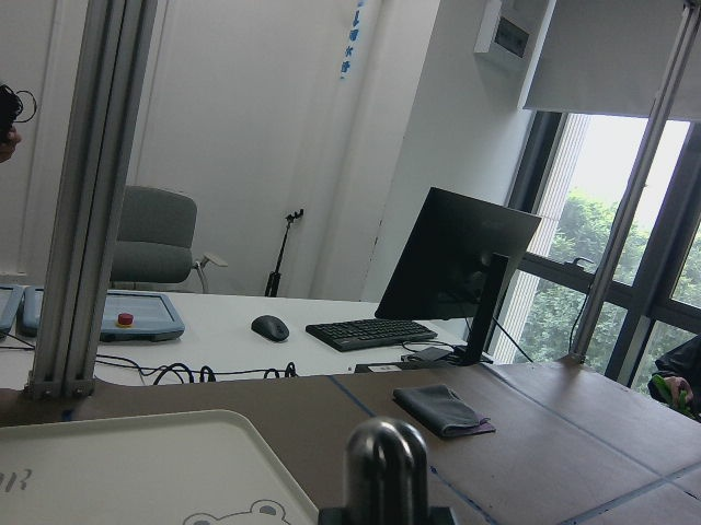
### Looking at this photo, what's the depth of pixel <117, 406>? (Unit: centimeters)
61.3

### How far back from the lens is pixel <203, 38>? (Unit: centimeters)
253.9

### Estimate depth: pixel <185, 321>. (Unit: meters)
1.221

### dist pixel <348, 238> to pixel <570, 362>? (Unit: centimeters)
155.0

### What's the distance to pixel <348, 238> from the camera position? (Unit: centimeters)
270.5

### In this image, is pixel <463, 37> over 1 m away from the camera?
Yes

